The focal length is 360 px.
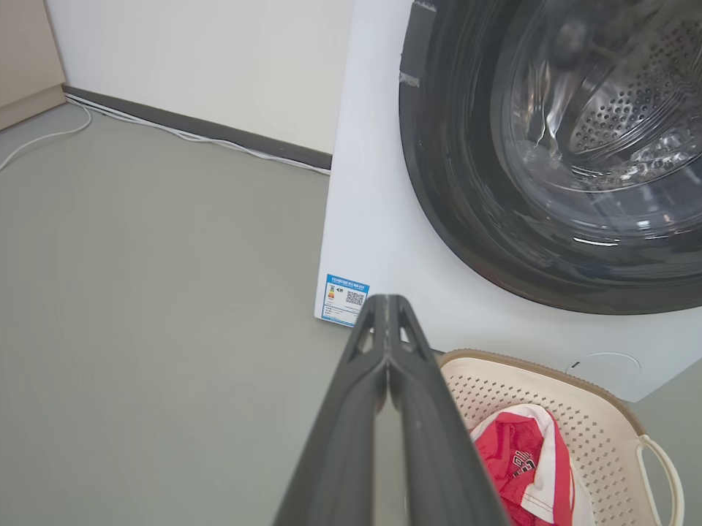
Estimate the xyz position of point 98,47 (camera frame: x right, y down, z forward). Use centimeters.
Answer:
(-63.0, -53.9, 91.1)

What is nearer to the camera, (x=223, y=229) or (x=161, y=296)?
(x=161, y=296)

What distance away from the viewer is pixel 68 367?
0.568 meters

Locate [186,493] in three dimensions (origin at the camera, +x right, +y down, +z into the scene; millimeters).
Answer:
(-203, 285, 461)

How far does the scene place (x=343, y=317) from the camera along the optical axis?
60.3 centimetres

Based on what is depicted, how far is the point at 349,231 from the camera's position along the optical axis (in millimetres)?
501

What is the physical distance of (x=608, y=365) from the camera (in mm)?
512

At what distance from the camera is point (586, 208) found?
39.0 cm

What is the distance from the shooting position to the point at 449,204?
41.1cm

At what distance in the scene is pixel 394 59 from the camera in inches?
14.06

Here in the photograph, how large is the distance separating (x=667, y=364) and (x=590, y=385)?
0.156 meters

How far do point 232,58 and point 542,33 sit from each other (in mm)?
733

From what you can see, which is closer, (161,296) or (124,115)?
(161,296)

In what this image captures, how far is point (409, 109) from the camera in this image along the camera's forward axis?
0.365m

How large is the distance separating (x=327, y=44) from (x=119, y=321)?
668mm

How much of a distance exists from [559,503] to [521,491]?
4.4 centimetres

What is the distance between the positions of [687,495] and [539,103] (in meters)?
0.640

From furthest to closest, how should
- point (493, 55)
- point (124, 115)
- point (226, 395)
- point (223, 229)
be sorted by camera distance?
point (124, 115), point (223, 229), point (226, 395), point (493, 55)

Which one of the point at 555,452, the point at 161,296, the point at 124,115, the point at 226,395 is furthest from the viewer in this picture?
the point at 124,115

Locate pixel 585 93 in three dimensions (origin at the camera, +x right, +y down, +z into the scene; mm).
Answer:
(257, -187, 356)

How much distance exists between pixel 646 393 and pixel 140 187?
116.2 cm

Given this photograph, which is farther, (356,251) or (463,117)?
(356,251)

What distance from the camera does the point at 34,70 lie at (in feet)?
3.042
